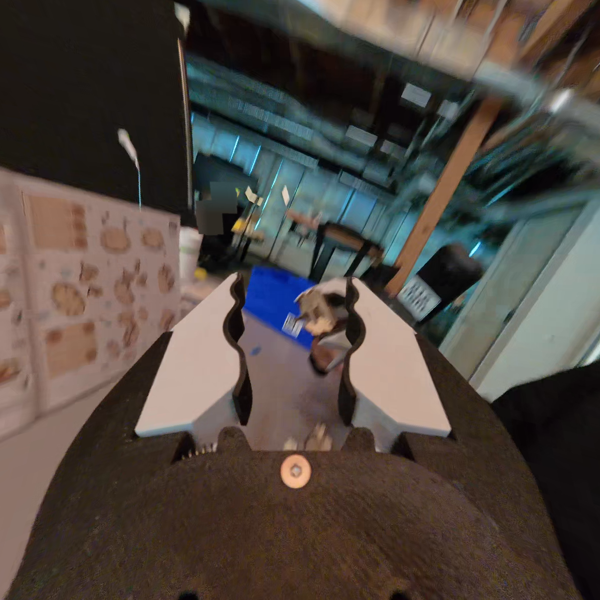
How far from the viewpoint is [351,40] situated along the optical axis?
2182 mm

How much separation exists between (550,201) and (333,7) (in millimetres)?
3030

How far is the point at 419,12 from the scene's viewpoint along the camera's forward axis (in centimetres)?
198.0

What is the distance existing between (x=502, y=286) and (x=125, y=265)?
13.299 ft

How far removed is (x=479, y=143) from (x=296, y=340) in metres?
3.13

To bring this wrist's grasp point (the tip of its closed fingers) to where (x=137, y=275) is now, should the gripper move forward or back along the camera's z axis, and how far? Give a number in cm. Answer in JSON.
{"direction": "forward", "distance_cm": 12.1}

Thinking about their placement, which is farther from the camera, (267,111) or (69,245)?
(267,111)

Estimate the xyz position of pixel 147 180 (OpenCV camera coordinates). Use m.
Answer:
(-0.181, -0.142, 0.299)

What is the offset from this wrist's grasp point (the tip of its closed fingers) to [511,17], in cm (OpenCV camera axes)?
(188.4, -250.8, 209.3)

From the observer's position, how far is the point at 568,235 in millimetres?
2496

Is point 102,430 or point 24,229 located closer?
point 102,430

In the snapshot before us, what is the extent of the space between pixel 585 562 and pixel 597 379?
7.57 inches

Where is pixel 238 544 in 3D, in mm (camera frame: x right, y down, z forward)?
(-10, 40, 41)

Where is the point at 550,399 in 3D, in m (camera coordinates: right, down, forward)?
(0.304, 0.121, 0.306)

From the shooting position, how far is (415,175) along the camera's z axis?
452.0 cm

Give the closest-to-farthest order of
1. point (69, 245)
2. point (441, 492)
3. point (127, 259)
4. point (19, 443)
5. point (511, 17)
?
point (441, 492) → point (19, 443) → point (69, 245) → point (127, 259) → point (511, 17)

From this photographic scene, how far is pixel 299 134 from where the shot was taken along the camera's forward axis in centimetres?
496.8

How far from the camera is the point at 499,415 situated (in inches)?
13.45

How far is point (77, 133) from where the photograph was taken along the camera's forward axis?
0.712ft

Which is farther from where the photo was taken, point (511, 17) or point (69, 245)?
point (511, 17)

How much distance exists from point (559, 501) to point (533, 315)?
121.96 inches

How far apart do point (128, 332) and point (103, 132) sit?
19.7 cm

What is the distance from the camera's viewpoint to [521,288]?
288.3cm

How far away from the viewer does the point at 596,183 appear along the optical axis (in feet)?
7.99

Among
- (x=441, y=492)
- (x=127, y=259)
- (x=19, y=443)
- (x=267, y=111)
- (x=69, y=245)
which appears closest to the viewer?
(x=441, y=492)

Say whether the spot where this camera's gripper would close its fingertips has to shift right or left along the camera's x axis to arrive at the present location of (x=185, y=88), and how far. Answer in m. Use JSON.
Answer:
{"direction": "left", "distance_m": 0.167}

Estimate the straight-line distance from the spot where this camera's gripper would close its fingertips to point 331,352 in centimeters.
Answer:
14.2
